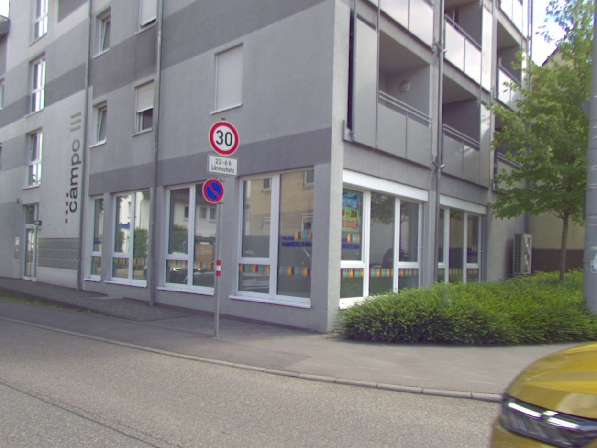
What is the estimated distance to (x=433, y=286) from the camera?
9.85m

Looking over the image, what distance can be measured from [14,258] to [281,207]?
14.8 metres

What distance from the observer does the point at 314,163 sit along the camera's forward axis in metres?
9.04

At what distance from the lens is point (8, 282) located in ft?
59.7

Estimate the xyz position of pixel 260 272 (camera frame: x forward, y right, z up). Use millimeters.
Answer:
(10070, -805, -989)

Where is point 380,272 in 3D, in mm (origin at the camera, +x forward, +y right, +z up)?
(10421, 1778, -1019)

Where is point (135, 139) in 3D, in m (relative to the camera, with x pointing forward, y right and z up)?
(13.49, -4.62, 2.33)

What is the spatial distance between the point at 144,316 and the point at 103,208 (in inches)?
198

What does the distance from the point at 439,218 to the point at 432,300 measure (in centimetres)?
402

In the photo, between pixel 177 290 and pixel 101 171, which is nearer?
pixel 177 290

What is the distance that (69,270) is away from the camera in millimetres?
15813

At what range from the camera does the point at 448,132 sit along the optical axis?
1260 cm

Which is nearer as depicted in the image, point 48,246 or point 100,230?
point 100,230

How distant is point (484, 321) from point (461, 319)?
39 cm

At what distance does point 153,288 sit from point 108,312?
1.44 m

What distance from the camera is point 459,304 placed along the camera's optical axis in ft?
27.1

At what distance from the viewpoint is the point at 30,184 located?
19.3 meters

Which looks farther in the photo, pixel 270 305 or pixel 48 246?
pixel 48 246

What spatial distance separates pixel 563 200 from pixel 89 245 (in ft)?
46.0

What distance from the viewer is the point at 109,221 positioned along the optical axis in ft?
47.0

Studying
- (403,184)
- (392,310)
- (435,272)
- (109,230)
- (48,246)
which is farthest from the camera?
(48,246)

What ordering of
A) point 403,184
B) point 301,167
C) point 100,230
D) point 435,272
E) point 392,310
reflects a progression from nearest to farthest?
1. point 392,310
2. point 301,167
3. point 403,184
4. point 435,272
5. point 100,230

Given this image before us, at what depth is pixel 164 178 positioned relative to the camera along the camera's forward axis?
487 inches
